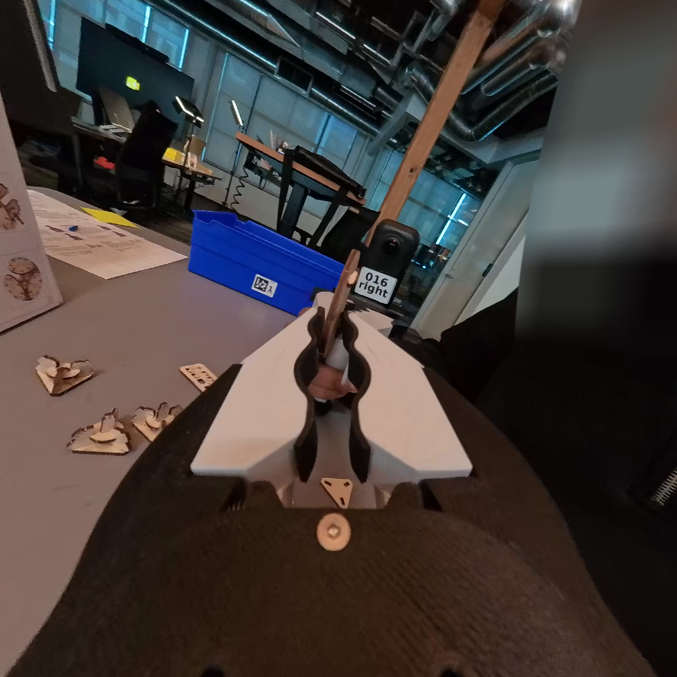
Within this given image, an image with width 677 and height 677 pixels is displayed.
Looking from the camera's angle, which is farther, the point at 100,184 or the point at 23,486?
the point at 100,184

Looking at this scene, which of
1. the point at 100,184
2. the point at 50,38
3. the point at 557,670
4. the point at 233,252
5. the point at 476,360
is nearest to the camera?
the point at 557,670

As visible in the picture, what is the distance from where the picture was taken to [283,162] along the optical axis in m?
1.51

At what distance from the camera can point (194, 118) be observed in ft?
9.92

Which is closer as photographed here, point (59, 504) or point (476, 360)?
point (59, 504)

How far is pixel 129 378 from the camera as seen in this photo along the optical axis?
238mm

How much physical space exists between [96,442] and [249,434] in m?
0.17

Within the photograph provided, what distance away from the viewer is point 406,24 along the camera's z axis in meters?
3.10

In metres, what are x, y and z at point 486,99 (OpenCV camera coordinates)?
(1.523, -2.466, 2.932)

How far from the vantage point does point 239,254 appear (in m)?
0.49

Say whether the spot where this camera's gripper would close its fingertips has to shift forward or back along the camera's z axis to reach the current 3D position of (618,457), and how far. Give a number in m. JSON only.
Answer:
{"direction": "forward", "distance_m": 0.050}

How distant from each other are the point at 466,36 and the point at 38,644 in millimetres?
3464

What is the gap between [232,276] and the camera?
50.4 cm

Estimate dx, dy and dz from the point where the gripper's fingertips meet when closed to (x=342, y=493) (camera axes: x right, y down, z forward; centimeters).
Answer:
(0.3, 13.8, 7.5)

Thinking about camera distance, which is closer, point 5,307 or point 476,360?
point 5,307

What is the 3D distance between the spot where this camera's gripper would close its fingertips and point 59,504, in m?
0.18

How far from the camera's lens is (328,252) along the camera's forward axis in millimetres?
2286

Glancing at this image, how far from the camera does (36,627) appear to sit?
4.38 inches

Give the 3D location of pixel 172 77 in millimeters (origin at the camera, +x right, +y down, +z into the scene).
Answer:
(-2608, -4119, 4475)

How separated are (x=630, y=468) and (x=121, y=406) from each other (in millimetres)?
365

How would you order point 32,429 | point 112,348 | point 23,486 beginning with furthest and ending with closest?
point 112,348
point 32,429
point 23,486

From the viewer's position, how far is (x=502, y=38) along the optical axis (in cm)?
207.7

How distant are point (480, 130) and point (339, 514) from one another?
434.8cm

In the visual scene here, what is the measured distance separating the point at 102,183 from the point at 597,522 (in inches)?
101.28

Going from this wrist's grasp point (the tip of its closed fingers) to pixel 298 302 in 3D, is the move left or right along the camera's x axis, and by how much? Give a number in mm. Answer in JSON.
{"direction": "left", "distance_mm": 74}

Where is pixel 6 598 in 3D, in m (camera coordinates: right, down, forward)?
(-0.134, 0.105, 0.114)
